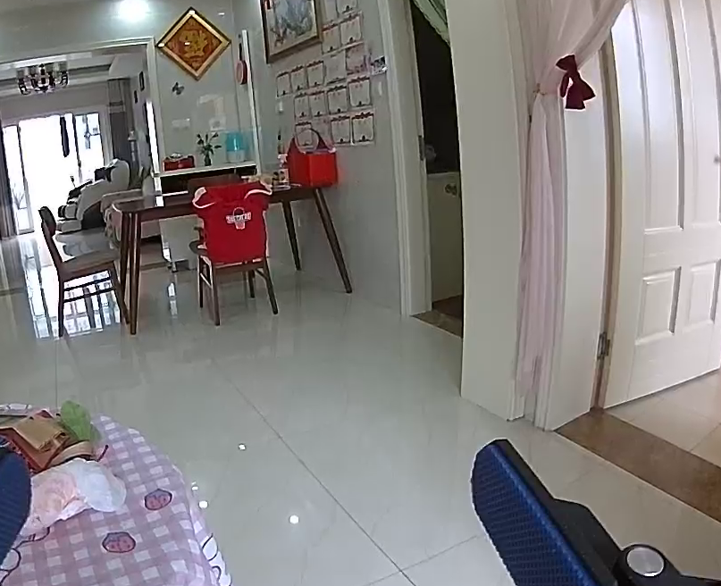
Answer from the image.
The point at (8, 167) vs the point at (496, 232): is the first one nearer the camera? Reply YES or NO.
NO.
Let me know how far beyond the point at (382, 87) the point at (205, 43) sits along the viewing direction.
5.2 ft.
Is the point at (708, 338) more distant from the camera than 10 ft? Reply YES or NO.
NO.
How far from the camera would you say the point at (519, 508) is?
0.3 ft.
